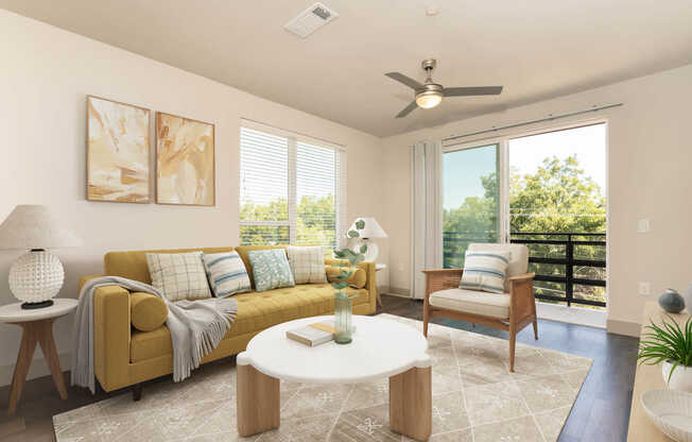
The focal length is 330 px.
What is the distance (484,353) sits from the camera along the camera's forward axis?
2.73 meters

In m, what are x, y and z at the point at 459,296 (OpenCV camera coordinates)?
(0.97, 0.65, 2.79)

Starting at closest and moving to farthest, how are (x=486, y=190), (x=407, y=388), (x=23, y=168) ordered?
(x=407, y=388)
(x=23, y=168)
(x=486, y=190)

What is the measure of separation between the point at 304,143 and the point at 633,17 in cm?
333

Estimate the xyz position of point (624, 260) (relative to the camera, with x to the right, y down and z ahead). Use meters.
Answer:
(2.84, 0.41, 3.32)

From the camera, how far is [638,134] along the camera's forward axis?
327cm

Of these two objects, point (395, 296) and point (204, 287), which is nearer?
point (204, 287)

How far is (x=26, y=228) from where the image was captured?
1968 mm

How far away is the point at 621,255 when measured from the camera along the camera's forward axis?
131 inches

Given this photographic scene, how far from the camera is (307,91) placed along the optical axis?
3.64m

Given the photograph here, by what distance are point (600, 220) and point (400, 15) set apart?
16.5 ft

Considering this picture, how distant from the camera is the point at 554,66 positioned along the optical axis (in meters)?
3.03

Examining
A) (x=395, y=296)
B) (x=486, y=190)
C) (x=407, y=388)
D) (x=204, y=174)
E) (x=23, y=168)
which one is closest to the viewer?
(x=407, y=388)

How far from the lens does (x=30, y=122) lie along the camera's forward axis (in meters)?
2.36

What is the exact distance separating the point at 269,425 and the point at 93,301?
129 cm

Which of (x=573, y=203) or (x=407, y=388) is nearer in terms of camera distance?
(x=407, y=388)

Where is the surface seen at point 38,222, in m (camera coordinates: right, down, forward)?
(-1.90, 0.01, 2.02)

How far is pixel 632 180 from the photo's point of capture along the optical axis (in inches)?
129

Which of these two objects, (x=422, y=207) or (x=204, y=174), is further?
(x=422, y=207)

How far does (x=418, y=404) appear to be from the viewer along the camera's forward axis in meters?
1.59

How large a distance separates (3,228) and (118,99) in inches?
52.8

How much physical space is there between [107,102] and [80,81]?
22cm

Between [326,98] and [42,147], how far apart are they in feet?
8.57
